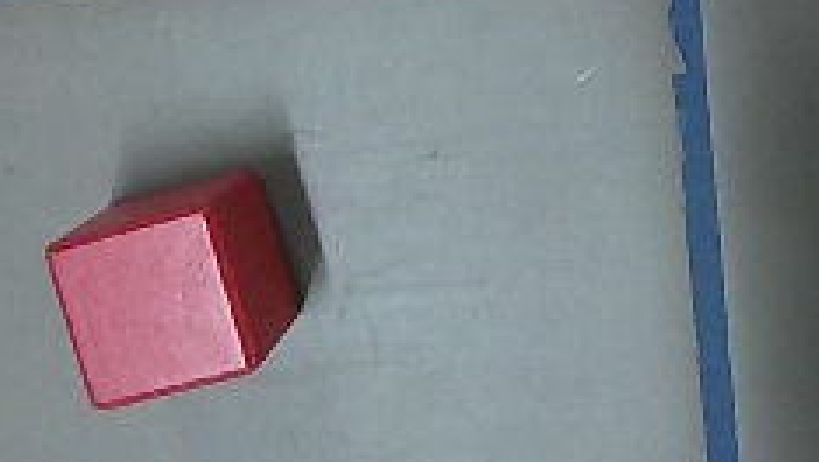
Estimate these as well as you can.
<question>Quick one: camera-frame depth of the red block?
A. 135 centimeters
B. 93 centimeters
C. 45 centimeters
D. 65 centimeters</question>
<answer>C</answer>
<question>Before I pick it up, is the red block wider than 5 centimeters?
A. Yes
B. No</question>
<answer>A</answer>
